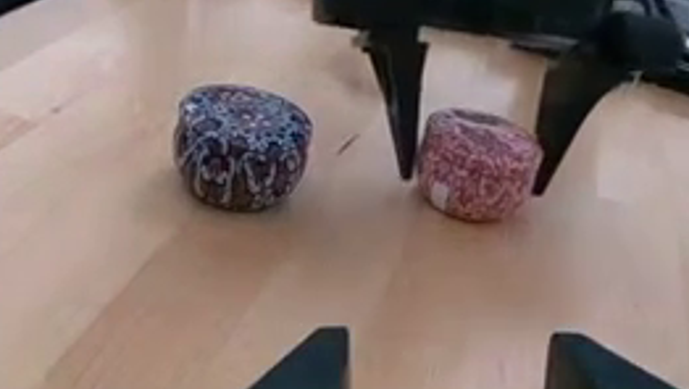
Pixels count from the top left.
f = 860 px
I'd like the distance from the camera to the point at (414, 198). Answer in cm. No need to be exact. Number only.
44
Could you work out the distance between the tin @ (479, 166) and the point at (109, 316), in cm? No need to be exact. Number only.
19
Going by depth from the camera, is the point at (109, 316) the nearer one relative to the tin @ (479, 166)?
Yep.
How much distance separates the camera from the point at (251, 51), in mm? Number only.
565
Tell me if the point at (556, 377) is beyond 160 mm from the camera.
Nope.
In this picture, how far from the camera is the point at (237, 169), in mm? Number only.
378
